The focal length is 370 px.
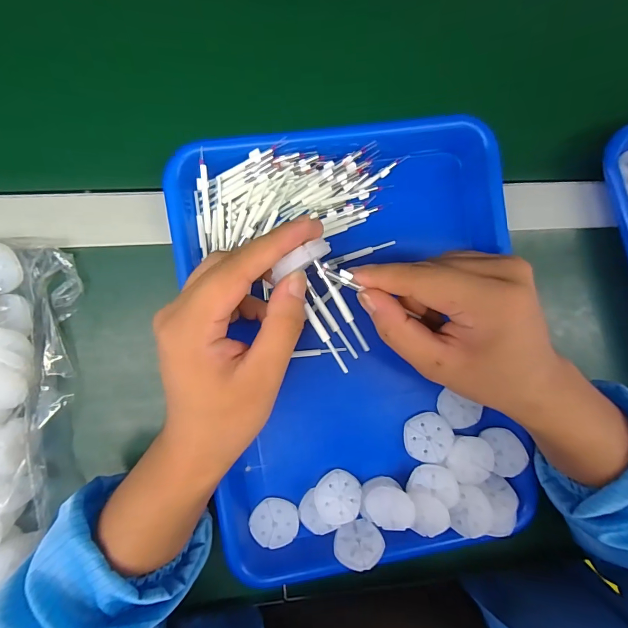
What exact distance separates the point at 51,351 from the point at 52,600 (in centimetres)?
15.8

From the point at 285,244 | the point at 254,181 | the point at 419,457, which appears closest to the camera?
the point at 285,244

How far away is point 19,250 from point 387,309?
0.866 ft

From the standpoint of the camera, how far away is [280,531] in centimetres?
30.0

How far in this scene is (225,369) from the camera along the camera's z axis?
0.198 metres

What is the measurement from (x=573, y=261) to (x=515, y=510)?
8.43 inches

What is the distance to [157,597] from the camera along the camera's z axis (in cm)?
22.6

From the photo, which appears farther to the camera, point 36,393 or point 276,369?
point 36,393

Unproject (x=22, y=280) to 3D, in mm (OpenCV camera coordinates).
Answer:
(-213, -25, 280)

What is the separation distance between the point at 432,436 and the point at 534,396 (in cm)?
10.1

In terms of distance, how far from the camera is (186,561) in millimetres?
257

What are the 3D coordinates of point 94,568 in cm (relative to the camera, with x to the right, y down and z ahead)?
(-12.4, 14.4, 21.7)

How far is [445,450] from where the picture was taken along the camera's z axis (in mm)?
299

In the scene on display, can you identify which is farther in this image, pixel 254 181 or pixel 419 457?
pixel 419 457

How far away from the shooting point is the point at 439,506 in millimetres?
287

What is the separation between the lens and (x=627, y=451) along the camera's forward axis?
23.3cm

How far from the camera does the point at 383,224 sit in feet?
0.974

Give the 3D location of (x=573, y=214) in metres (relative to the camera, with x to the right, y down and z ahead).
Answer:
(0.228, -0.087, 0.321)

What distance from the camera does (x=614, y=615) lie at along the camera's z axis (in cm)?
25.5

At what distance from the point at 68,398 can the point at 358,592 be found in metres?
0.286

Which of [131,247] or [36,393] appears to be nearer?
[36,393]

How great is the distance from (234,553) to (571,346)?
1.060ft

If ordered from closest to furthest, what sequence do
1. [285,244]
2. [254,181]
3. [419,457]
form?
[285,244] < [254,181] < [419,457]
